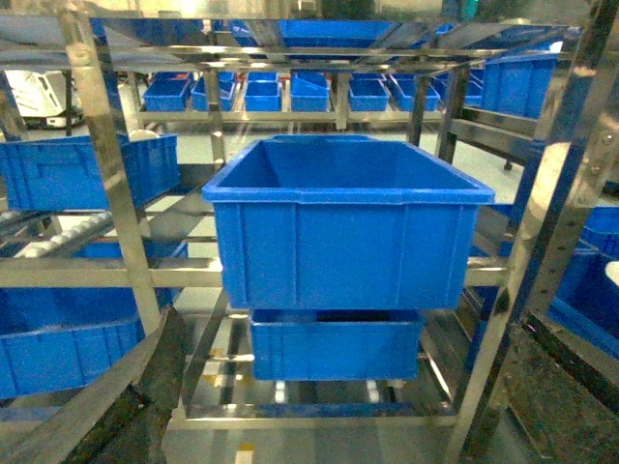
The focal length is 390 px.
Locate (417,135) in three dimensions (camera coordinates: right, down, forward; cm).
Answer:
(32.0, -34.2, 127.1)

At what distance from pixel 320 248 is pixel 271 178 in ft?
1.494

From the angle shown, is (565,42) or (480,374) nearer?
(565,42)

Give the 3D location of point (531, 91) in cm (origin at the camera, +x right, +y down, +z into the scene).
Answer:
(56.1, -39.6, 102.4)

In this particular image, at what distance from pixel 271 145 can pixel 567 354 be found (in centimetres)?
86.6

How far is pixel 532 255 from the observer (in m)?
0.743

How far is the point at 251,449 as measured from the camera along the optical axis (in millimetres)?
1084

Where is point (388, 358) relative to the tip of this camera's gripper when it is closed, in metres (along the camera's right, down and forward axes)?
(0.162, 0.270, 0.861)

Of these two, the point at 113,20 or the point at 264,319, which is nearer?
the point at 113,20

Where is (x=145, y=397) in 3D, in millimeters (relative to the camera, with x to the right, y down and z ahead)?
(-34, 31, 76)

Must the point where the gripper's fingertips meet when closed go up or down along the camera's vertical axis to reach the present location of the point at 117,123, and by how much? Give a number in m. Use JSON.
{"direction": "up", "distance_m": 0.188}

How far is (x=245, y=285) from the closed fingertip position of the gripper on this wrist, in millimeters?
421

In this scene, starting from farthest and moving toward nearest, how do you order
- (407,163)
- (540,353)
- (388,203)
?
(407,163) > (388,203) > (540,353)

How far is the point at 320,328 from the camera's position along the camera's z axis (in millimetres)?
919

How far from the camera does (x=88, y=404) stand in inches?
2.67

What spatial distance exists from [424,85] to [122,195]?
3.174 feet

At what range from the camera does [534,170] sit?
0.607 metres

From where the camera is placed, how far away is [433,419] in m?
0.900

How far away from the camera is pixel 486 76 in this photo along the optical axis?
128.8 cm

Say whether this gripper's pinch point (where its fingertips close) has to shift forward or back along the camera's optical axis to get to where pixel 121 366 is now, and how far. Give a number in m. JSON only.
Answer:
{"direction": "back", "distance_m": 0.023}

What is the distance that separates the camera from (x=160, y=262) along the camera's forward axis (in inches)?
26.58

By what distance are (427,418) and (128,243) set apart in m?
0.743

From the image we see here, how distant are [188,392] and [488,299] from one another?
68.9 cm

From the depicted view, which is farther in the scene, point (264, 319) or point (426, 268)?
point (264, 319)

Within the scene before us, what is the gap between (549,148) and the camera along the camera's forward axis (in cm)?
57.8

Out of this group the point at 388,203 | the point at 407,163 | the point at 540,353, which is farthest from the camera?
the point at 407,163

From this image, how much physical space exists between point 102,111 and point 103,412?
560 mm
